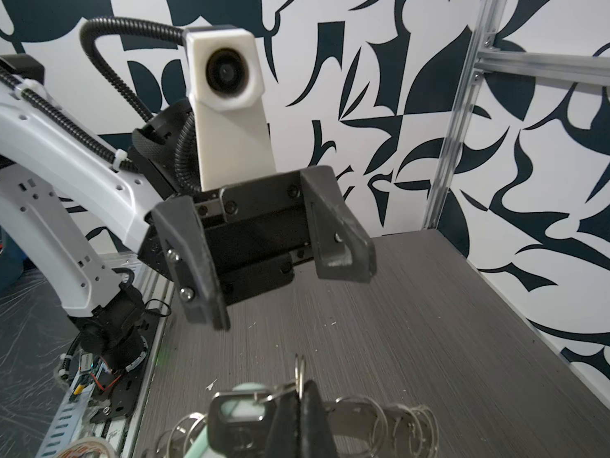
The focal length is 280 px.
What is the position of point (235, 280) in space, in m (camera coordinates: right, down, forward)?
(-0.043, 0.030, 0.170)

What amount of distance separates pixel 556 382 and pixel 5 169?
81.1 cm

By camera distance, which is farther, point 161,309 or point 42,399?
point 161,309

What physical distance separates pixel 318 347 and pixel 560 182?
0.519 m

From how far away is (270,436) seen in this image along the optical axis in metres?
0.068

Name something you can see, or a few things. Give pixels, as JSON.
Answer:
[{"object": "dark-headed key", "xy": [236, 423]}, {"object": "grey disc", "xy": [353, 414]}, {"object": "pale fob", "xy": [196, 453]}]

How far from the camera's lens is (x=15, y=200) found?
0.978 feet

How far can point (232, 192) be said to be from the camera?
0.524 feet

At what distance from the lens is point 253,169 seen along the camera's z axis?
17.2 centimetres

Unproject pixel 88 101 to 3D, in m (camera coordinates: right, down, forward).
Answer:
(-0.435, -0.239, 0.551)

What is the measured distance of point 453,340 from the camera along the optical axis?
517 mm

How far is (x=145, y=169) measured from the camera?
24.2 cm

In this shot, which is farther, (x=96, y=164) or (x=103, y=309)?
(x=103, y=309)

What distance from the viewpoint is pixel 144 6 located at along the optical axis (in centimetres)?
49.5

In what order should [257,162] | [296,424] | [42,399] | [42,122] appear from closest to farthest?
[296,424]
[257,162]
[42,122]
[42,399]

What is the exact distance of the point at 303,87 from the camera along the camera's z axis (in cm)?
61.5

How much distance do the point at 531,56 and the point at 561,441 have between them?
58.3cm

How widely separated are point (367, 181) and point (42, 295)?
2.686 feet
